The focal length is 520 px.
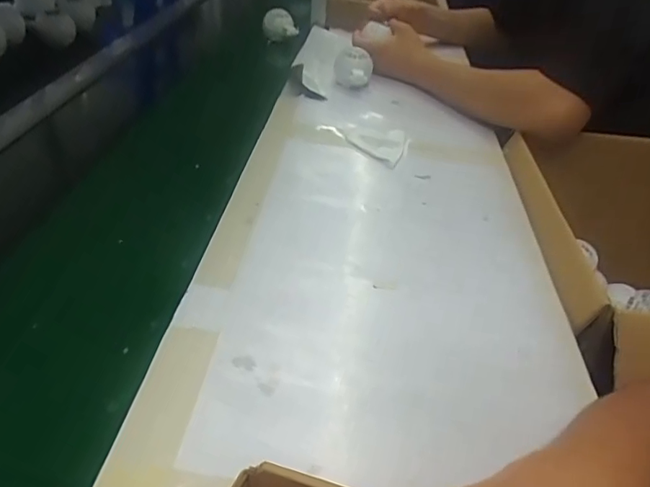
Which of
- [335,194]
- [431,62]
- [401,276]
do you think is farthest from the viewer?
[431,62]

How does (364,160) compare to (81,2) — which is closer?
(364,160)

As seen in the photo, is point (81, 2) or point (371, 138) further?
point (81, 2)

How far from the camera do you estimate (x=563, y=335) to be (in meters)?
0.45

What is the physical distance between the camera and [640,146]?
0.73m

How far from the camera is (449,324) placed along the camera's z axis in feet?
1.49

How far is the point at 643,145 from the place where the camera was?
0.73m

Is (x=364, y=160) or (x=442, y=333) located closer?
(x=442, y=333)

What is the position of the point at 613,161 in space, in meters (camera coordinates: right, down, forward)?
(0.416, -0.119, 0.746)

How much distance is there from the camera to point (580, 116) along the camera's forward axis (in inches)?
26.97

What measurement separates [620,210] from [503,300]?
0.46 m

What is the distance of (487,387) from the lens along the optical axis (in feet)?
1.31

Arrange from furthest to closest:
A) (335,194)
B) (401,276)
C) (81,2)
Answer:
(81,2)
(335,194)
(401,276)

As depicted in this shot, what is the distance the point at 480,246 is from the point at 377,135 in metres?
0.23

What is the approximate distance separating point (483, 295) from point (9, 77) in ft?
2.59

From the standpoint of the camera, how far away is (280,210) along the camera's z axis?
0.57m

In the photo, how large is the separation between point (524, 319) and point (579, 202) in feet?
1.39

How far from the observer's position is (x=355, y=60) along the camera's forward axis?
0.83m

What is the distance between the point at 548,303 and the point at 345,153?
0.32m

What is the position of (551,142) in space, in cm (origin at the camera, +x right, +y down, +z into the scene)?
(31.3, -14.0, 71.4)

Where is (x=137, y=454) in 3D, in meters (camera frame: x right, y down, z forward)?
(-0.117, 0.132, 0.322)

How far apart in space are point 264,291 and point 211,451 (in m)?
0.16

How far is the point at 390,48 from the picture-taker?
869 millimetres
